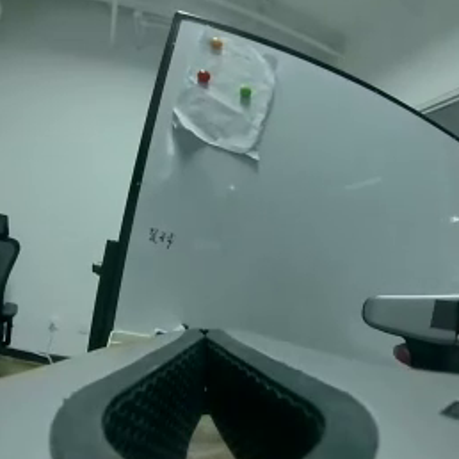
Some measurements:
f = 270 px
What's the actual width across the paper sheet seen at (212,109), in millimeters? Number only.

205

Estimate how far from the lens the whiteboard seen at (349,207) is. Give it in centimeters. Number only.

63.0

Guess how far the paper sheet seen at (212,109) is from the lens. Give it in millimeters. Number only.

570

